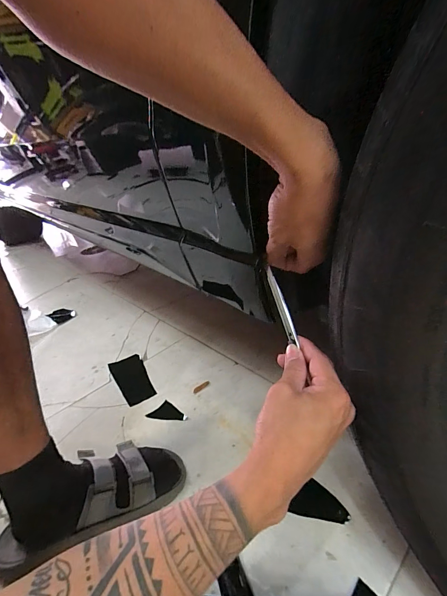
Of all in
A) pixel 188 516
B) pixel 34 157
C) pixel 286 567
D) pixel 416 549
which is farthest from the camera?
pixel 34 157

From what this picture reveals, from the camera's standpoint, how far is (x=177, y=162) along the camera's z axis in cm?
68.3

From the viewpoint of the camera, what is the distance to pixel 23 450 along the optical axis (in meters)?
0.367

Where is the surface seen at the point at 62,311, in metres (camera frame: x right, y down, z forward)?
(-0.537, 0.044, 1.057)

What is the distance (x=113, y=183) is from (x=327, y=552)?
95.2 centimetres

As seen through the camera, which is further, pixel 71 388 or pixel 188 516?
pixel 71 388

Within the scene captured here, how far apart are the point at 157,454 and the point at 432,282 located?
0.483 m

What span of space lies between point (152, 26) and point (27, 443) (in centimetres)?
41.9

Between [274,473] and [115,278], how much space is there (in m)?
1.197

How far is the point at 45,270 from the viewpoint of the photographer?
4.723ft

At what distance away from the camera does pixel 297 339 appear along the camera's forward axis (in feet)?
0.990

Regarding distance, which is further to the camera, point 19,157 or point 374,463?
point 19,157

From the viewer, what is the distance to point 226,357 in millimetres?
746

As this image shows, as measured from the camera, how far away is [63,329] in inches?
38.47

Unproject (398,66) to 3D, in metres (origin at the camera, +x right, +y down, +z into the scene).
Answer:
(0.094, -0.124, 0.167)

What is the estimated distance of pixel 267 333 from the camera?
2.546ft

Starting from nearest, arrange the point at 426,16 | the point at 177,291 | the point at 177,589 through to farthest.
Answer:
the point at 426,16
the point at 177,589
the point at 177,291

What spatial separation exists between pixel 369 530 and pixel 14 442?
0.445 meters

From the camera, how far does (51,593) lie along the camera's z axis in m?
0.176

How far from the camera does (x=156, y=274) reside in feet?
4.231

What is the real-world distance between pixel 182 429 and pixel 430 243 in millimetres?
525

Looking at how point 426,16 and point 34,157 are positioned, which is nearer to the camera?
point 426,16

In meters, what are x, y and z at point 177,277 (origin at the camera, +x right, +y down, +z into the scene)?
(-0.071, -0.031, 0.491)
